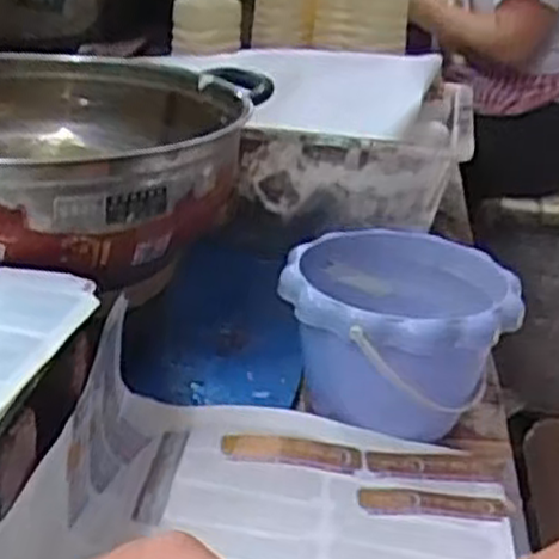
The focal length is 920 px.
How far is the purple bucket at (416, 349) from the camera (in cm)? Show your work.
Endpoints: (277, 292), (522, 292)
Physical size ≈ 17.5 cm
Size in pixels = 522 − 277 = 245 px
Distance = focal length × physical size ÷ size in pixels = 920 × 17.5 ÷ 245 = 65.7 cm
